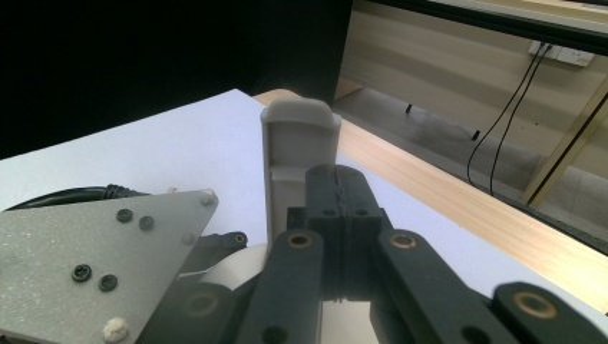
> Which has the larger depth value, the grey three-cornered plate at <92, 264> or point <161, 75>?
point <161, 75>
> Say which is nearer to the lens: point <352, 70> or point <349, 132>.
point <349, 132>
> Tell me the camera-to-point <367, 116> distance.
roughly 189.6cm
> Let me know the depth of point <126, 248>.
roughly 9.4cm
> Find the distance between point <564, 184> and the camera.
roughly 148.6cm
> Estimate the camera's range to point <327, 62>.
roughly 136.9cm
